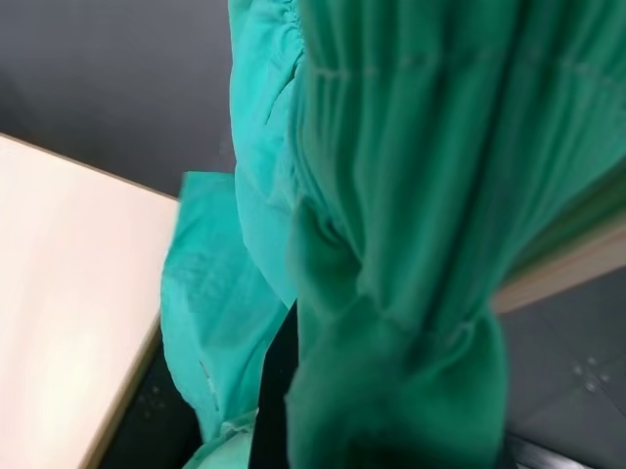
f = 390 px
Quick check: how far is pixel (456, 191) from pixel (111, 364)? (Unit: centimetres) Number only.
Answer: 28
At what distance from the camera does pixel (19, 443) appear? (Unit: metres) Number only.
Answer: 0.26
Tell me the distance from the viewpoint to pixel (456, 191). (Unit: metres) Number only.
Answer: 0.06
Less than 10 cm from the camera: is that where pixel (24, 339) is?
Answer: No.
